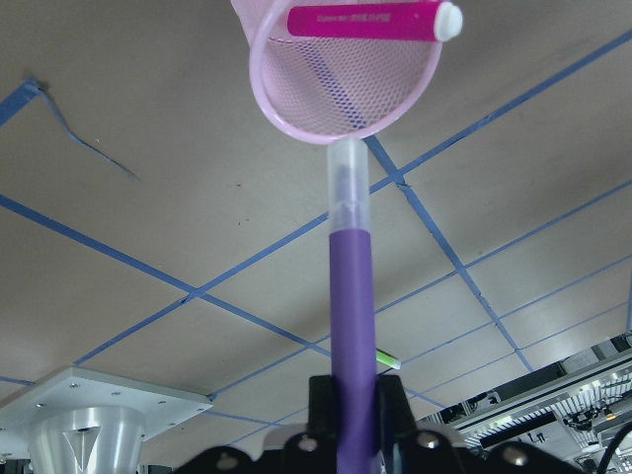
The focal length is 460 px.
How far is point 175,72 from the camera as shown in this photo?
0.943ft

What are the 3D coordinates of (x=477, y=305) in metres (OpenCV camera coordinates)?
(0.249, 0.105, 0.719)

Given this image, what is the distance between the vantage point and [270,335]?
61.0cm

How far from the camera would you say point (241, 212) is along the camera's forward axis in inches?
15.98

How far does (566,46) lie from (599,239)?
1.268 feet

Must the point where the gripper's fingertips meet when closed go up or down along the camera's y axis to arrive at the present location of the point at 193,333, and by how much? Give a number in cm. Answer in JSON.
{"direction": "down", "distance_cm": 5.6}

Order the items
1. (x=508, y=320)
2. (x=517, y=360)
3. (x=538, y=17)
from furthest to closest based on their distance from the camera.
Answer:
(x=517, y=360) → (x=508, y=320) → (x=538, y=17)

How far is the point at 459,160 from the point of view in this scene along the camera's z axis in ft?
1.404

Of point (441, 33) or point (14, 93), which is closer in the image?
point (441, 33)

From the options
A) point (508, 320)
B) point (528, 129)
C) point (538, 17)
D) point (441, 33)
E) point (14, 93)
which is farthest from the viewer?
point (508, 320)

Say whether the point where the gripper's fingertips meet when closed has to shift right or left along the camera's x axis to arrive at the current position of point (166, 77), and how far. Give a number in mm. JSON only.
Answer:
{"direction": "left", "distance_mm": 108}

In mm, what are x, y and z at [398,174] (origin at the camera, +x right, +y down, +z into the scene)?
(73, -59, 421)

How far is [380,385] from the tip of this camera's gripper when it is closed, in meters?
0.022

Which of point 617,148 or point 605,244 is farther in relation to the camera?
point 605,244

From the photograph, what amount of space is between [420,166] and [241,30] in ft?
0.684

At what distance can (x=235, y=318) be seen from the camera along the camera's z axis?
1.804 feet

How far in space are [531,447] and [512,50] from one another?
1.040 ft

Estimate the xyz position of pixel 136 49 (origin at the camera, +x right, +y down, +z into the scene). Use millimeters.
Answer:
(-107, -112, 270)

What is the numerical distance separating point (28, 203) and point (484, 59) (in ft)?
1.165

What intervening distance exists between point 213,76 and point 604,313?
94.6 centimetres

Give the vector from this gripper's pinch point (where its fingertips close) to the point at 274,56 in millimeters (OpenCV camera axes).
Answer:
(-35, -149, 70)

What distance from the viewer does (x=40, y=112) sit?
28.4 cm

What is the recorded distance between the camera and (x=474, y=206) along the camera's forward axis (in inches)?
19.49

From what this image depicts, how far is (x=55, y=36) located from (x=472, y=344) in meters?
0.809

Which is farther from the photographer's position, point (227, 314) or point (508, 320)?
point (508, 320)

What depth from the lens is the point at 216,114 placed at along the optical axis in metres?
0.319

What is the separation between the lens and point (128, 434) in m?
0.638
